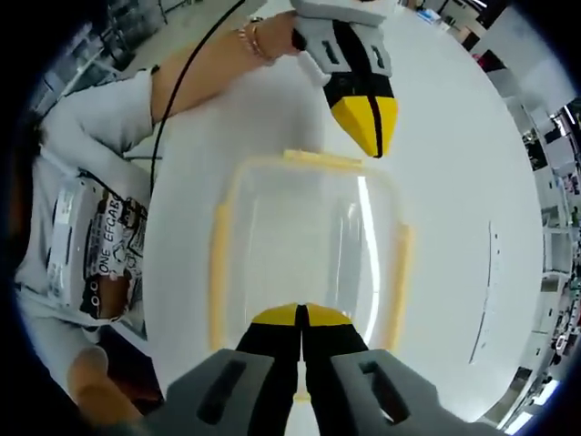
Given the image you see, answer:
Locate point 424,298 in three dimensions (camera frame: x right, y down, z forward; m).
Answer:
(0.177, 0.107, 0.194)

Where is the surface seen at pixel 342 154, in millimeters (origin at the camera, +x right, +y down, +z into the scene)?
(64, -80, 224)

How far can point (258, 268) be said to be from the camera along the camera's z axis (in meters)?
0.20

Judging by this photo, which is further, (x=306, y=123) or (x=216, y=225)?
(x=306, y=123)

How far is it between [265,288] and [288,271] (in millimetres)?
31

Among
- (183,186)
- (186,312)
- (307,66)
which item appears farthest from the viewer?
(183,186)

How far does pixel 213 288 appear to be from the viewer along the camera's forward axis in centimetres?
19.2

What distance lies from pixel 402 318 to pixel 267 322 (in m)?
0.20

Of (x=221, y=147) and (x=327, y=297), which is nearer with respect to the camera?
(x=327, y=297)

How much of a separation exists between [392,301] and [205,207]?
9.82 inches

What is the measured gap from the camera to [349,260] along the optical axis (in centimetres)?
20.1

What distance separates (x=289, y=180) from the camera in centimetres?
21.6

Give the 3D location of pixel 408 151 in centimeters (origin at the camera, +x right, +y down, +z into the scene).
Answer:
(17.0, -9.9, 23.1)

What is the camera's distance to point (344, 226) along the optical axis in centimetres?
20.8

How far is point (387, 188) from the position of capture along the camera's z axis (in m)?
0.22

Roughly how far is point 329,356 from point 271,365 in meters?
0.02

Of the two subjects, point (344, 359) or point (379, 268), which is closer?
point (344, 359)

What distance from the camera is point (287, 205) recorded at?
0.21 meters

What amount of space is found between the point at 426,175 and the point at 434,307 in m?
0.19

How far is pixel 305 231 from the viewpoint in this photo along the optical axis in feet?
0.68

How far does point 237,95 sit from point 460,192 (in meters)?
0.39

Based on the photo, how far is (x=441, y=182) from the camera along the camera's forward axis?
225 millimetres

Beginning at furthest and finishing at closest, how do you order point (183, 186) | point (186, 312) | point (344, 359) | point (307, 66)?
point (183, 186), point (186, 312), point (307, 66), point (344, 359)
